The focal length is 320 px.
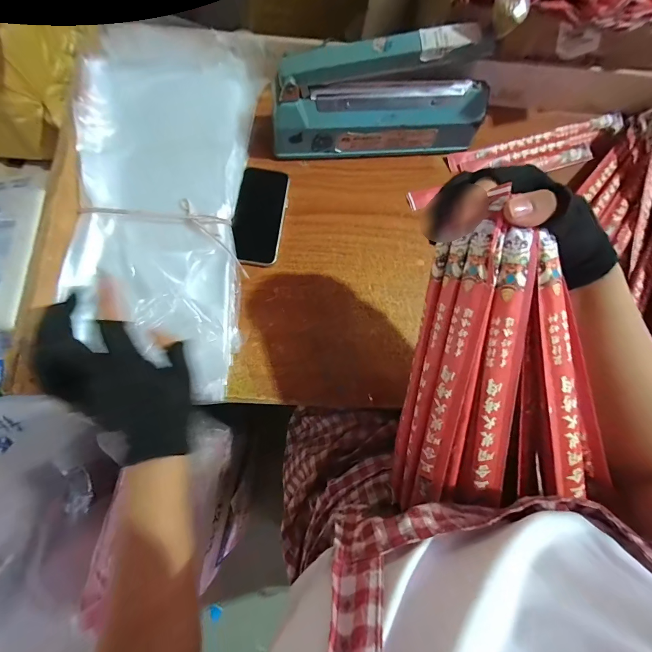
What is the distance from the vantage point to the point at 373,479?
0.382 m

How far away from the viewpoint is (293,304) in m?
0.471

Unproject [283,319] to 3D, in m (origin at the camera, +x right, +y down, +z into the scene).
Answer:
(-0.061, -0.009, 0.467)

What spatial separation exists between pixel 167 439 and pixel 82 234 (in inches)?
12.51

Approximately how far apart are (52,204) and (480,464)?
0.578 m

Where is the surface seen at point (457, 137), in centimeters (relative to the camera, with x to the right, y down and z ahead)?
(19.8, -28.4, 48.7)

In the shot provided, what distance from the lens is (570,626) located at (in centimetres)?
16.8

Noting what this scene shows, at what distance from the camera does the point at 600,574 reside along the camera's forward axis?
0.187m

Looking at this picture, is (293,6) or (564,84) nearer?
(564,84)

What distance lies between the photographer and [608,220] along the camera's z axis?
0.488m

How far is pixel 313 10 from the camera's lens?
697mm

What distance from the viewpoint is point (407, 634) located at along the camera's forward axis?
171 mm

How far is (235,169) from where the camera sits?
0.465m

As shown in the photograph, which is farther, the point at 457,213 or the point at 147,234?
the point at 147,234

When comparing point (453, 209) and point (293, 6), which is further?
point (293, 6)

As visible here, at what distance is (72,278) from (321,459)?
0.396 metres

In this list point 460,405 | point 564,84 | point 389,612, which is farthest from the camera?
point 564,84

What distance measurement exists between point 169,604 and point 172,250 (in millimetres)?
370

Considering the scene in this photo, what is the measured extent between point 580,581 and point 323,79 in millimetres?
535

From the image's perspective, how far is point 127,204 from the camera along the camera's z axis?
0.443m

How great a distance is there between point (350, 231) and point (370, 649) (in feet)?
1.474

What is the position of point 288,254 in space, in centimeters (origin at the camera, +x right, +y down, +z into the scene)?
(-5.6, -10.5, 47.6)

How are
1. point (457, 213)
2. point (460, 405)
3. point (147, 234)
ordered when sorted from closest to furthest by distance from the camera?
point (457, 213) < point (460, 405) < point (147, 234)
